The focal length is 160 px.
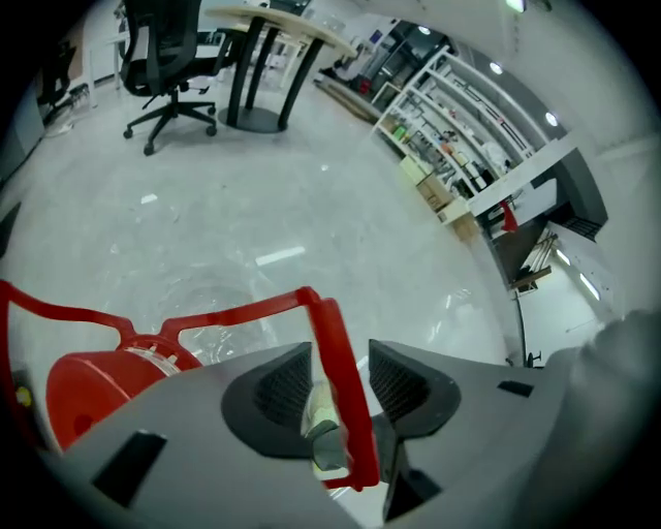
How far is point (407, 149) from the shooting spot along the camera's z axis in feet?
6.875

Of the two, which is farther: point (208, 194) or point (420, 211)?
point (420, 211)

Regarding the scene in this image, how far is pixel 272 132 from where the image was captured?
2.959 feet

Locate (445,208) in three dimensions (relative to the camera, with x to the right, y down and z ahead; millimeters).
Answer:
(1451, -760, 1768)

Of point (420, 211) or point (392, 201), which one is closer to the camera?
point (392, 201)

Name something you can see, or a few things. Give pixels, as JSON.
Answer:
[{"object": "cap", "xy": [97, 389]}]

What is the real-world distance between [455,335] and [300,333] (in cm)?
127.3

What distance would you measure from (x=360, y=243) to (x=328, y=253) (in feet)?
0.763

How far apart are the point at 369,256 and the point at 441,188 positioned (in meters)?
1.734

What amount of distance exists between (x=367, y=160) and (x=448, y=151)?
1.406 m

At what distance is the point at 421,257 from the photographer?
117.4 cm

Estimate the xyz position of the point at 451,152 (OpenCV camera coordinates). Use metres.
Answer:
(1.647, -1.618, 1.635)

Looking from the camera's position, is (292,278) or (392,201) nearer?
(292,278)

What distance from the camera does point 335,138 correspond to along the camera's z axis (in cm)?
133.4

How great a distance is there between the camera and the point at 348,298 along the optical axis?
0.688 meters

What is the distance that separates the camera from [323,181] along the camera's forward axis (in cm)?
93.7

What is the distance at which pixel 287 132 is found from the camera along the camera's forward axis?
99.6cm

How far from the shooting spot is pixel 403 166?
194.4 cm
